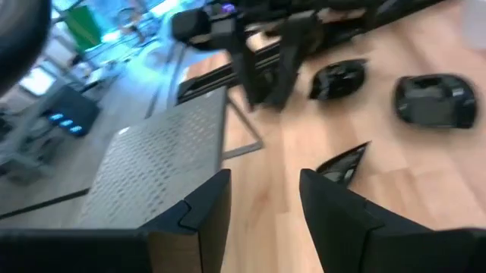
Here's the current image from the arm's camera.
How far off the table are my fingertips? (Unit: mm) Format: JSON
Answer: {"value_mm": 223}
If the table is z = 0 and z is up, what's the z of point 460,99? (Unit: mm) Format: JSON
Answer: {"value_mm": 31}
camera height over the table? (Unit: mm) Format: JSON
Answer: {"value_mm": 313}
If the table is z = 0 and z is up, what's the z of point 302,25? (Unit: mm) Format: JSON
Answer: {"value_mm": 207}
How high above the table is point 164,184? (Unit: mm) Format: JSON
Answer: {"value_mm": 136}
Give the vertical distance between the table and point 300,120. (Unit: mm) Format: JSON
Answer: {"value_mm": 0}
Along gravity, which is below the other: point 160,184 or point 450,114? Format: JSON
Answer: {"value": "point 450,114"}
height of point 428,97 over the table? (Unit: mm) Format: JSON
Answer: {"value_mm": 33}
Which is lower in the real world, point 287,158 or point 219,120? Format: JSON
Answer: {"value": "point 287,158"}
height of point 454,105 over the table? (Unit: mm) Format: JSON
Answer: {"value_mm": 29}
